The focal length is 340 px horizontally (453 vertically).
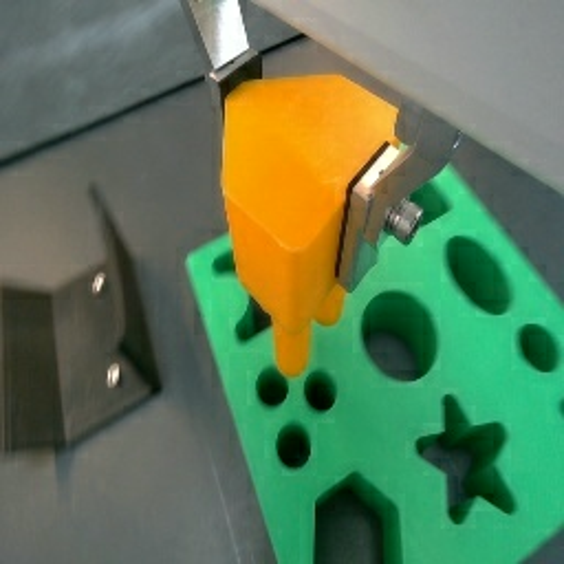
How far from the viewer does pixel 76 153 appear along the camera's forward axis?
418 mm

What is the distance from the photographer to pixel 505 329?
9.28 inches

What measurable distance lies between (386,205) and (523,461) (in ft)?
0.575

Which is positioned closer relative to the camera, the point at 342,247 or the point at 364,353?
the point at 342,247

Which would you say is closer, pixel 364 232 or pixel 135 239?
pixel 364 232

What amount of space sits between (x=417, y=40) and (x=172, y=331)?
0.279m

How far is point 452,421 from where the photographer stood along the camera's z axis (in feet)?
0.753

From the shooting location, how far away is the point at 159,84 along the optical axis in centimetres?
44.8

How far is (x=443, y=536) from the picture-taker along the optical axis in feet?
0.618

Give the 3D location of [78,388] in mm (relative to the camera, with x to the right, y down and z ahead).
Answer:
(-165, 67, 285)

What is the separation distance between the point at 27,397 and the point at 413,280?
0.302 metres

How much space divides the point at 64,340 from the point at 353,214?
0.293 meters

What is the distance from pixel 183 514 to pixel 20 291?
208 millimetres

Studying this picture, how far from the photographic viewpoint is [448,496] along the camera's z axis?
9.40 inches

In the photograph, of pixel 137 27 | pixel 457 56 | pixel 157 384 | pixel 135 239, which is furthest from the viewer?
pixel 137 27

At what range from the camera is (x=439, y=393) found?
0.221 m

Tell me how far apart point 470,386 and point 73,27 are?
0.510 metres

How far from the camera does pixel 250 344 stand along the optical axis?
9.62 inches

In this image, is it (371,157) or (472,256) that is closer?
(371,157)

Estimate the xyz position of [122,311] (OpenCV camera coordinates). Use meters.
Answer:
(-0.111, 0.016, 0.248)

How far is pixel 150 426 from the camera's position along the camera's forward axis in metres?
0.275

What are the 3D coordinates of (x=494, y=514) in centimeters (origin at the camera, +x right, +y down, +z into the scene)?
(12.3, 9.8, 19.1)

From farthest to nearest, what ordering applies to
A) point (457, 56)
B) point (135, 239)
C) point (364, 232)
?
1. point (135, 239)
2. point (364, 232)
3. point (457, 56)
